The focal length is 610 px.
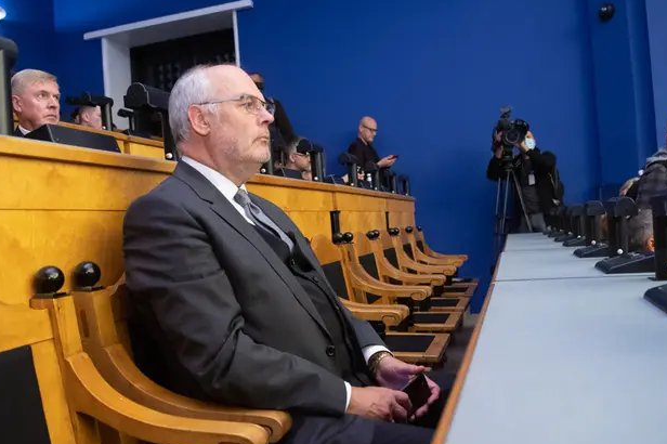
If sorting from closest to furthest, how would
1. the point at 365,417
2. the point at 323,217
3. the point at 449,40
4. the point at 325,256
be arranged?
the point at 365,417, the point at 325,256, the point at 323,217, the point at 449,40

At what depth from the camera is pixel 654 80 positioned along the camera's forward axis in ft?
15.7

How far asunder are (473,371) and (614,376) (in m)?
0.15

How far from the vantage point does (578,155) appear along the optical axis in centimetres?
553

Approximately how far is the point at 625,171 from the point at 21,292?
16.9 feet

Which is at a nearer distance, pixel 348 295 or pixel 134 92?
pixel 134 92

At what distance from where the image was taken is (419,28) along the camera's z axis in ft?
19.4

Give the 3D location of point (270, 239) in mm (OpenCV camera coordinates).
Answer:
(-140, 39, 1323)

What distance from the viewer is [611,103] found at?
205 inches

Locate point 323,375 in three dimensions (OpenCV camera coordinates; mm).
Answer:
(-18, 266, 1046)

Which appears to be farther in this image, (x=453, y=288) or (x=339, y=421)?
(x=453, y=288)

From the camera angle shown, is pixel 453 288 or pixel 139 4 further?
pixel 139 4

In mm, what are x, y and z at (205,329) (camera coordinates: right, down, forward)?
(-213, 179, 991)

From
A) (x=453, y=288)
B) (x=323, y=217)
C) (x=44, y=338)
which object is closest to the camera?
(x=44, y=338)

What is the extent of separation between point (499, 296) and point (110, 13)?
657 centimetres

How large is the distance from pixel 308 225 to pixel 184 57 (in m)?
5.28

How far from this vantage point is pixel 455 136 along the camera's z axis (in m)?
5.86

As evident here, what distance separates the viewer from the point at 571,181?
5553 millimetres

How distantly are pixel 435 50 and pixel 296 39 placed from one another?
1.41 m

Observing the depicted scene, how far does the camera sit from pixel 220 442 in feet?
2.61

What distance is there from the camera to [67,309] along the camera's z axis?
901 mm

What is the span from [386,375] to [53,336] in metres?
0.76

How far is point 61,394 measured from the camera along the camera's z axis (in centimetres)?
87
